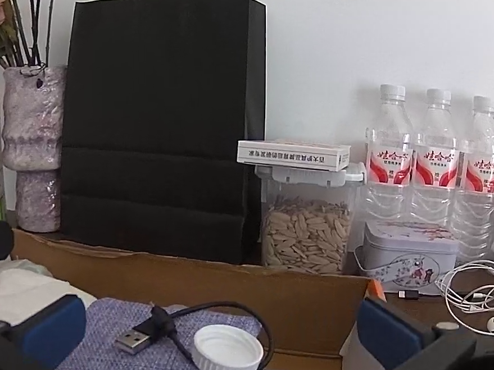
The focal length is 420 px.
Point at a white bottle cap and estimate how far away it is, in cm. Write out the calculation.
Position in the image: (226, 353)
Edge pixels: (192, 347), (261, 359)
Size in the image = sqrt((261 - 192)^2 + (359 - 347)^2) = 70 px
Real size ≈ 2.9 cm
Distance = focal length * real size / size in the image = 420 * 2.9 / 70 = 17.4 cm
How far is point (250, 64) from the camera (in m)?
0.44
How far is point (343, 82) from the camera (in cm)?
51.7
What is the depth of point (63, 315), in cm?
10.7
